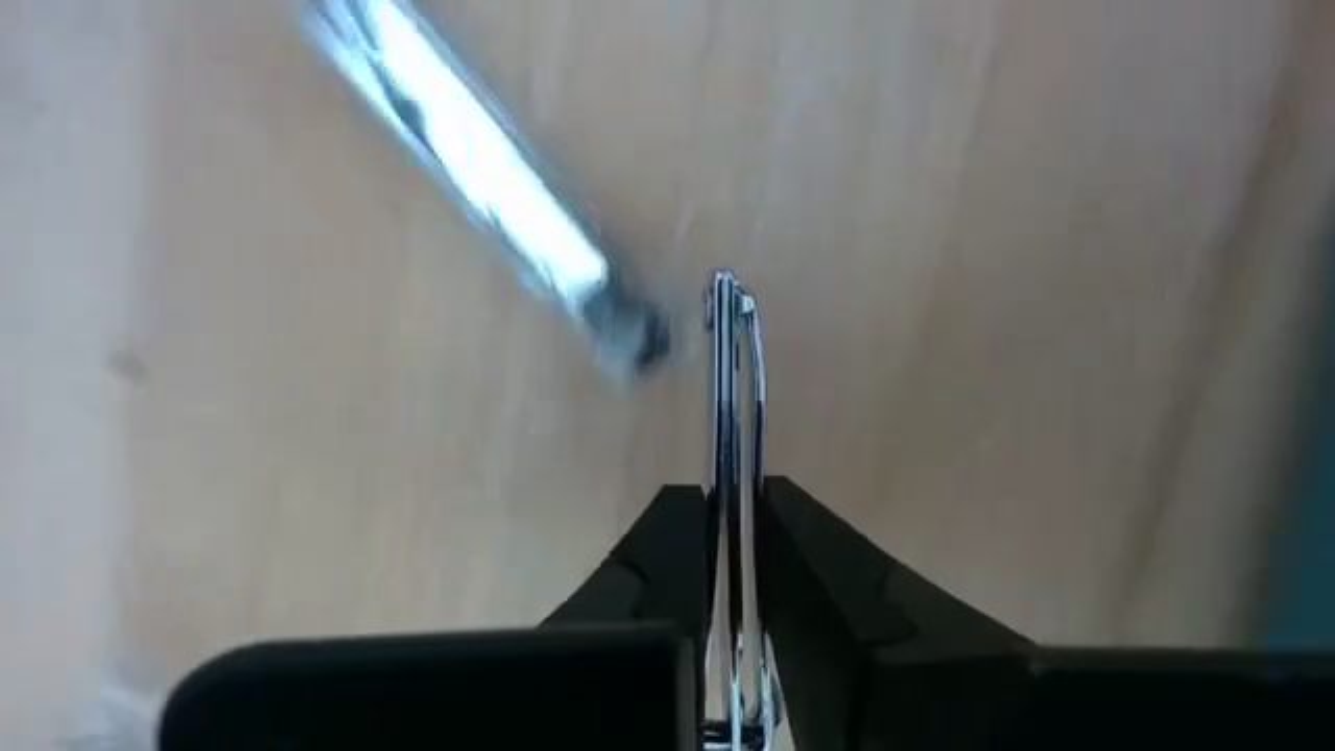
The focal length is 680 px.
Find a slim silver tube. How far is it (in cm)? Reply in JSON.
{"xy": [470, 147], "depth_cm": 11.2}
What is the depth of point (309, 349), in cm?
11.7
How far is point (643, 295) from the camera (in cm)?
11.4
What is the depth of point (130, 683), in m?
0.126
